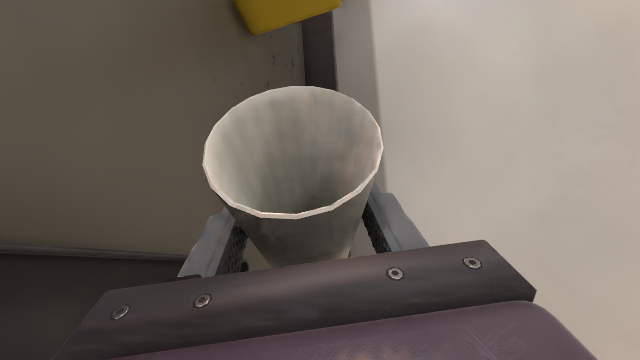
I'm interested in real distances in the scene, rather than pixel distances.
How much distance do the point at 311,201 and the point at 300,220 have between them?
10.7 centimetres

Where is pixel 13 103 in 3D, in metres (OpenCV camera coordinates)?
(-0.184, -0.046, 0.157)

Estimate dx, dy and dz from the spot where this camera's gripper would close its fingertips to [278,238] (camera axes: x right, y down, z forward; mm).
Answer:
(-5, 12, -69)

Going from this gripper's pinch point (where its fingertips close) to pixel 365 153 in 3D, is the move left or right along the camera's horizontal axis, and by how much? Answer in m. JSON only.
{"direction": "right", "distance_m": 0.032}

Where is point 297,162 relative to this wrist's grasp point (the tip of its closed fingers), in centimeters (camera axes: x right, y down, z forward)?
(-0.4, -2.0, 0.3)

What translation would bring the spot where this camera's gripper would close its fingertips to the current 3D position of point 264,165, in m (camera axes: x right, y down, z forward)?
(-0.022, -0.017, -0.010)

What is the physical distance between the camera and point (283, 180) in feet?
0.559

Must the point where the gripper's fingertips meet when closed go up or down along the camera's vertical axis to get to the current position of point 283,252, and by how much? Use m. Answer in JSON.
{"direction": "down", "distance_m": 0.021}

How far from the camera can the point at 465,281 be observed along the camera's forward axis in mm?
64

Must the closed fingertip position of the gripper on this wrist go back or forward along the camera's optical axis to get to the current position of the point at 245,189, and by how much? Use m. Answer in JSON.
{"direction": "back", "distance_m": 0.023}

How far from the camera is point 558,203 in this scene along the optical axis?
0.582 metres

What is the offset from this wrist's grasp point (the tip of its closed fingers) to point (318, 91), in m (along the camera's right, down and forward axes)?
(0.010, -0.054, -0.028)

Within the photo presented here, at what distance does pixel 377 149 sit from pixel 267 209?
9.0 cm

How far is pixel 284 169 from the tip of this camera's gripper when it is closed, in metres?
0.020

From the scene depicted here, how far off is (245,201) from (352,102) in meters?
0.075

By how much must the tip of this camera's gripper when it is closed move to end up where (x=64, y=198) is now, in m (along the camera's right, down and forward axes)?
(-0.161, 0.004, 0.012)

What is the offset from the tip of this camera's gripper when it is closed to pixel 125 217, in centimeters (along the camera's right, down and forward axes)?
(-14.6, 2.2, 4.8)

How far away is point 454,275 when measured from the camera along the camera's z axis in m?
0.066

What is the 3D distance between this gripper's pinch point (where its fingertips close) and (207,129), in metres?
0.198

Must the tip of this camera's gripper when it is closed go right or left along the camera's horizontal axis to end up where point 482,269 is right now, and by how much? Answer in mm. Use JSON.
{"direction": "right", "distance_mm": 52}
